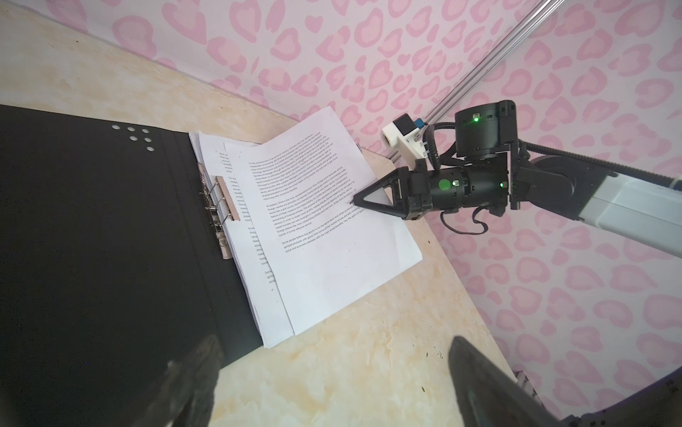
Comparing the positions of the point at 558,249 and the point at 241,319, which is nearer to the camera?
the point at 241,319

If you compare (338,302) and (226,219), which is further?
(338,302)

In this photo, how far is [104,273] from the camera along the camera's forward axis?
216mm

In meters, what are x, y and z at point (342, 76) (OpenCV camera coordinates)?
(0.028, -0.322, 0.602)

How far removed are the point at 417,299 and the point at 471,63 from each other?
0.685 meters

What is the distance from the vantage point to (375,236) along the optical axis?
37.5 centimetres

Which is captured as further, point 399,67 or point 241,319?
point 399,67

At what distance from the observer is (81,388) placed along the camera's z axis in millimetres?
174

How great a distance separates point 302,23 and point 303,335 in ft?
1.742

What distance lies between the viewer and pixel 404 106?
76.9 cm

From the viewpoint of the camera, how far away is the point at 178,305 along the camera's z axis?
0.239 metres

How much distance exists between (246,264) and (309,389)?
6.14 inches

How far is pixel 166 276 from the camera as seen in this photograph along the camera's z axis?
0.807ft

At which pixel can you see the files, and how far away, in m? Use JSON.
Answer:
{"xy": [324, 259], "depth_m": 0.372}

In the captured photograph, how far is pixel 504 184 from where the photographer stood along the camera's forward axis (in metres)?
0.313

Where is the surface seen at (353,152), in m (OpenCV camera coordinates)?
(0.037, -0.097, 0.412)

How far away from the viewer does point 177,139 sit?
0.347 meters

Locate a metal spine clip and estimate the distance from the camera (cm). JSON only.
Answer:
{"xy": [226, 246], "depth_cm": 30.3}

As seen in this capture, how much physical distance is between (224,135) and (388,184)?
11.40 inches
